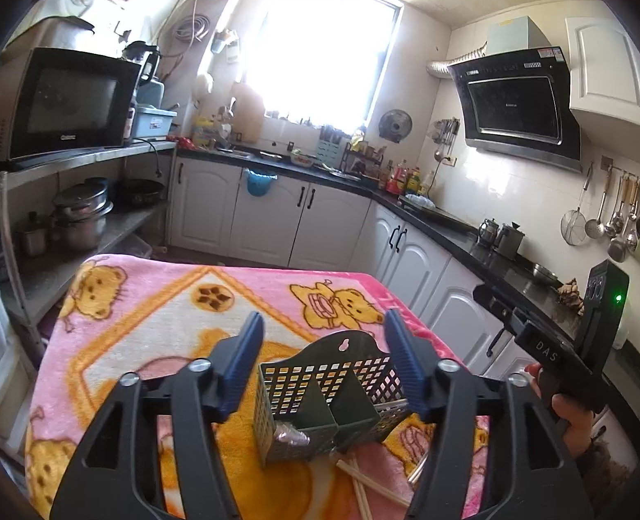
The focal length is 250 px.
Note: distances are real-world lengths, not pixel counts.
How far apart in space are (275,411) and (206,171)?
1.393 meters

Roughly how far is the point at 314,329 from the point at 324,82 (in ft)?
6.716

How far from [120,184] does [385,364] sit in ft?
4.972

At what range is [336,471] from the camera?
0.230 metres

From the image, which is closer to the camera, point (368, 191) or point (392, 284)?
point (392, 284)

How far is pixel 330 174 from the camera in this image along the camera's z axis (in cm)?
167.7

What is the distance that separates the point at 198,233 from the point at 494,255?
5.380ft

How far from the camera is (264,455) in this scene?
204 mm

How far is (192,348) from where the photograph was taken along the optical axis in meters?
0.344

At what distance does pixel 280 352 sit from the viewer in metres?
0.403

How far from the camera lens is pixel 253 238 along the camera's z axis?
1.559 m

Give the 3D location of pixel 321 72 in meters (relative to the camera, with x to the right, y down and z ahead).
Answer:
(0.014, -1.564, 1.701)

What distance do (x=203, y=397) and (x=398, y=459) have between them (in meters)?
0.338

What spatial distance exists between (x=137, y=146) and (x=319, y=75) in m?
1.620

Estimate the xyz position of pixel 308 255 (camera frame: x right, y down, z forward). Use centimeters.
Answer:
(-7.9, -3.2, 168.0)

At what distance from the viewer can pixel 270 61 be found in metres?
1.584

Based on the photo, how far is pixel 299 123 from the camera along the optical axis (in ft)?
5.917

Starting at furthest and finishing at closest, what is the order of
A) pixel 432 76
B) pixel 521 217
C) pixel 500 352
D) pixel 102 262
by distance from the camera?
1. pixel 432 76
2. pixel 521 217
3. pixel 500 352
4. pixel 102 262

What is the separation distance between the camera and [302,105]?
1.796 metres

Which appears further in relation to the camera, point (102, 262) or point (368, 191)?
point (368, 191)

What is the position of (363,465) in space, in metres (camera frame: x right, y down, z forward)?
(0.056, 0.267, 0.245)

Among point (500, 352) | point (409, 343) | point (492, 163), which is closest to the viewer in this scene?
point (409, 343)

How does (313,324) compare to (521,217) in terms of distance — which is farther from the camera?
(521,217)
